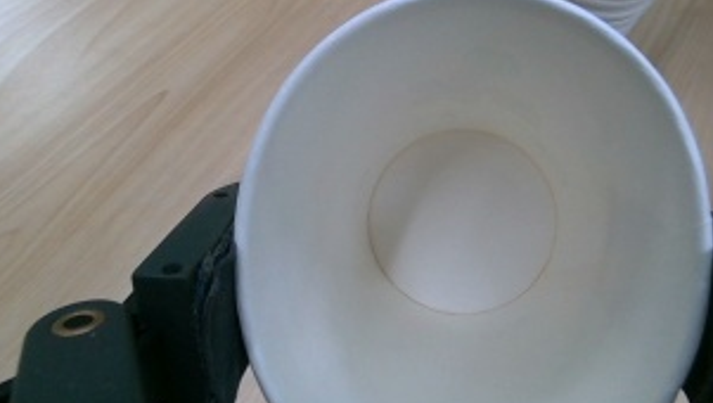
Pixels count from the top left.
Q1. How far off is the single white paper cup at x=467, y=242 from whoever took this picture (centimeters)?
A1. 12.0 cm

Q2. what is distance of pixel x=562, y=233 to the camera
(Unit: centimeters)
A2. 10.9 cm

Q3. Depth estimate for pixel x=406, y=219, please. (Unit: centimeters)
A3. 12.2 cm

Q4. Estimate the camera's range to pixel x=91, y=15. (Unit: centimeters)
A4. 28.2 cm

Q5. What's the depth to pixel x=58, y=24 (centimeters)?
A5. 27.7 cm

Q6. Camera distance of pixel x=647, y=347 (centimeters)?
A6. 7.8 cm

Q7. Distance, pixel x=91, y=15 to pixel x=678, y=238 (centimeters)?
A7. 30.0 cm

